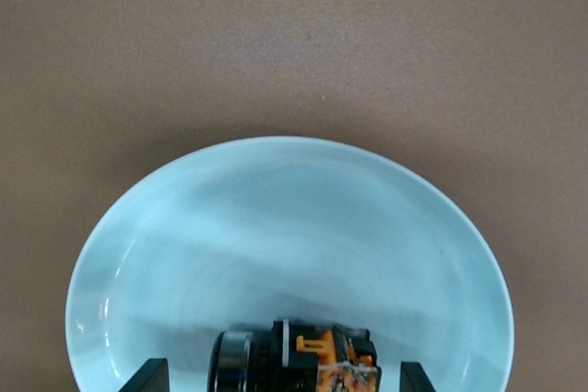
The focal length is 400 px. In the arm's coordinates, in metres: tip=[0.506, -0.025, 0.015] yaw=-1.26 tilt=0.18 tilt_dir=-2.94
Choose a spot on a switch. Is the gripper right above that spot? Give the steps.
Switch: pixel (296, 384)
Where the gripper would land: (287, 371)
Gap right in the image ≈ 0.005 m
Gap up in the image ≈ 0.004 m
Image right, in the arm's axes = (cos(yaw), sin(yaw)) = (cos(-1.26), sin(-1.26)) = (0.306, -0.952)
Image up, in the arm's axes = (-sin(yaw), cos(yaw)) = (0.952, 0.306)
Move = gap right × image right + gap up × image up = 0.005 × (0.306, -0.952) + 0.004 × (0.952, 0.306) = (0.005, -0.004) m
Target = tip + move = (0.506, -0.025) + (0.005, -0.004) = (0.511, -0.029) m
Distance to move = √(0.005² + (-0.004)²) = 0.006 m
Lined up (within 0.02 m)? 0.006 < 0.02, so yes
